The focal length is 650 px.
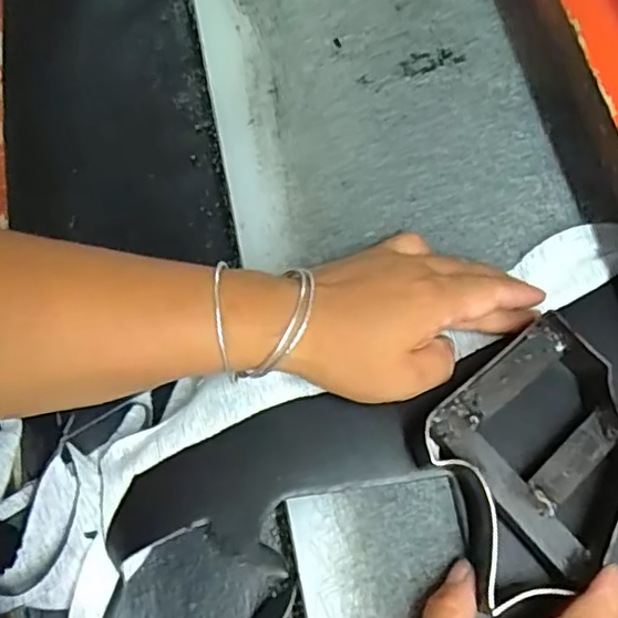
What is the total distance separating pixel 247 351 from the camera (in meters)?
0.32

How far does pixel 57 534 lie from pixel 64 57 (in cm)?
32.3

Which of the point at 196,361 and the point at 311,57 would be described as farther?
the point at 311,57

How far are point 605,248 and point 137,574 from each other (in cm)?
33.2

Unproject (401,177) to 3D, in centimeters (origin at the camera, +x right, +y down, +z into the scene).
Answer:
(5.9, -8.3, 41.6)

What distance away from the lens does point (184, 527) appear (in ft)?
1.08

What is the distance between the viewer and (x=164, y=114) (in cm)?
46.5

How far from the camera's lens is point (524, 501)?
1.081 feet

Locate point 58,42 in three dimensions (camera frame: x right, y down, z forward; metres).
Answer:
(-0.178, -0.189, 0.468)

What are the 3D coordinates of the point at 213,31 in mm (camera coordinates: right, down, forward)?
(-66, -191, 453)

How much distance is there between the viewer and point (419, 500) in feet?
1.13

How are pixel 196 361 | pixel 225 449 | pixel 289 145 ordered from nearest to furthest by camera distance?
pixel 196 361, pixel 225 449, pixel 289 145

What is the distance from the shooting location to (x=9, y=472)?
347 mm

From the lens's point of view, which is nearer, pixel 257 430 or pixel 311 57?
pixel 257 430

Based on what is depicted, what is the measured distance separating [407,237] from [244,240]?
0.10m

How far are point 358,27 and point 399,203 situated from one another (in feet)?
0.45

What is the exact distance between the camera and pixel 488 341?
0.38 m

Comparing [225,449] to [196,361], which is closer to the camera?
[196,361]

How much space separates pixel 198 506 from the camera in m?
0.33

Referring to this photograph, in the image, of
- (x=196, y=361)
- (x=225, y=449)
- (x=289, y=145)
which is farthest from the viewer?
(x=289, y=145)

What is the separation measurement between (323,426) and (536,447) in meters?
0.12

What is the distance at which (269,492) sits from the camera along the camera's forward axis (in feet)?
1.12

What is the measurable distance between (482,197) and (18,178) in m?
0.30
